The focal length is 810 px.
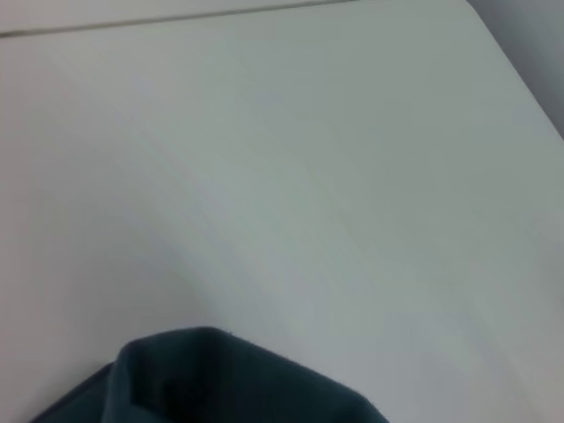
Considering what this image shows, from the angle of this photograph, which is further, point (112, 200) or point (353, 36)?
point (353, 36)

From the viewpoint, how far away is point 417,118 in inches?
23.71

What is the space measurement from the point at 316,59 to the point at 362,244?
146mm

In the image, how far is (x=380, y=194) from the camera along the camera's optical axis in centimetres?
53.4

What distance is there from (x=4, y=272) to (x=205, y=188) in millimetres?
126

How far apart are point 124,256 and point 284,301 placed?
9.5 centimetres

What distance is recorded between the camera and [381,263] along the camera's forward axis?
50.3 cm

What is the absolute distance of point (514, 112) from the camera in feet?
2.272

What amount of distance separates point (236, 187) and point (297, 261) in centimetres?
5.5

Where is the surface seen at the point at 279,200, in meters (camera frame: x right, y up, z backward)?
(-0.002, 0.006, -0.478)

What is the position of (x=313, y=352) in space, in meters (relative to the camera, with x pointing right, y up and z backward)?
(0.017, -0.076, -0.438)

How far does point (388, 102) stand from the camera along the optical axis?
0.590m

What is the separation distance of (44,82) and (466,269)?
0.299 meters

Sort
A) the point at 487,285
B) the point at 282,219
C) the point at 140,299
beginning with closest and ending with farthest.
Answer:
the point at 140,299 < the point at 282,219 < the point at 487,285

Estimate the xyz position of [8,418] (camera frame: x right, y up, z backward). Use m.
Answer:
(-0.110, -0.083, -0.331)

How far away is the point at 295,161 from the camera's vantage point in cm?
50.2

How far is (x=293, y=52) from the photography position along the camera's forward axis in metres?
0.553

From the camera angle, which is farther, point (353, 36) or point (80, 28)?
point (353, 36)

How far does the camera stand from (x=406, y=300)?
1.641ft

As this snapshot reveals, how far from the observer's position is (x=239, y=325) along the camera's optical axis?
41.8 cm

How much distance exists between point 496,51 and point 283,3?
245 millimetres

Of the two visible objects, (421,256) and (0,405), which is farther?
(421,256)

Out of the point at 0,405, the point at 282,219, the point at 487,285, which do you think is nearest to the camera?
the point at 0,405
